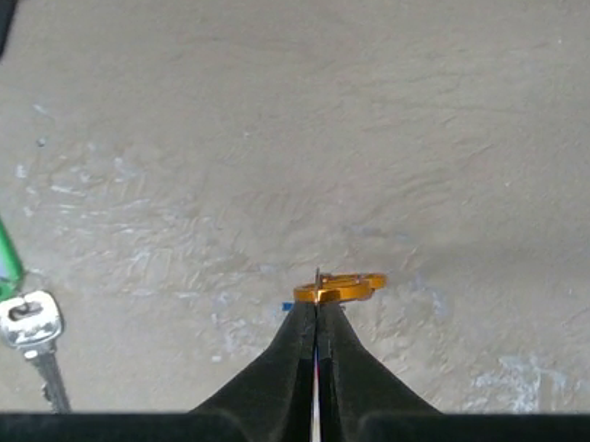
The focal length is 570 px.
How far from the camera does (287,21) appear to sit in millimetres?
223

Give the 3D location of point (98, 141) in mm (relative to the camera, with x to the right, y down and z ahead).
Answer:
(-77, -31, 229)

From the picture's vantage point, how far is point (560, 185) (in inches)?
8.46

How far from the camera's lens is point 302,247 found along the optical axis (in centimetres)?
22.3

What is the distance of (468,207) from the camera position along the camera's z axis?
0.218m

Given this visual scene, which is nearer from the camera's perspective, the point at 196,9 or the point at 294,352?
the point at 294,352

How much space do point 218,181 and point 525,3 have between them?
0.442ft

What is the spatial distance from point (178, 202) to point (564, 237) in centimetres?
15.1

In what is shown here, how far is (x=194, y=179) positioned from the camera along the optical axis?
226mm

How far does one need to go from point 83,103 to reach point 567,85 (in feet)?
0.614

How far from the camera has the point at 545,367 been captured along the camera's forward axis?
216mm

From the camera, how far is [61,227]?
0.231 m

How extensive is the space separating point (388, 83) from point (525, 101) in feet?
0.172

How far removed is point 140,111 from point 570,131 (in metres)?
0.166

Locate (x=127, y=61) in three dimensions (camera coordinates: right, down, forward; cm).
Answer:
(-6.5, -6.2, 22.8)

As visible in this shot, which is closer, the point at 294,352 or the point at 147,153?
the point at 294,352

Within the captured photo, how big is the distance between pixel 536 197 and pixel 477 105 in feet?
0.137

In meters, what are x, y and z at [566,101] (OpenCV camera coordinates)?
(0.103, -0.046, 0.214)

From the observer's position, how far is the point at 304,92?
222mm

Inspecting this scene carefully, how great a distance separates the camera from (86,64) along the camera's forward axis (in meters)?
0.229
